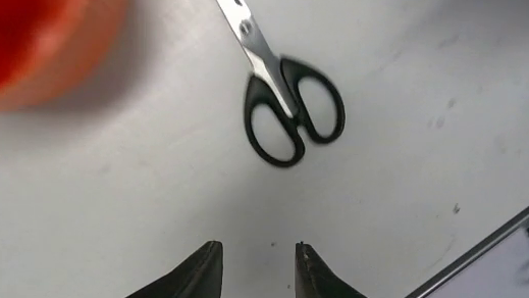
Please estimate how far the round ribbed orange plastic tub at pixel (38,19) lies ahead of the gripper tips along its pointing axis. Give it in centimetres. Roughly is fine. Reply in plain English. The forward distance from the fingertips along the gripper's axis to the round ribbed orange plastic tub at pixel (38,19) is 13 centimetres.
tool tip to the black-handled scissors at pixel (273,85), distance please
Give it in centimetres. Roughly is fine. Reply in plain English. The straight-line distance between the gripper tips and the black-handled scissors at pixel (273,85) is 14 centimetres.
Say whether the arm needs to shift left or right to align with the round ribbed orange plastic tub at pixel (38,19). Reply in plain English. Relative to the end effector, the round ribbed orange plastic tub at pixel (38,19) falls on the left.
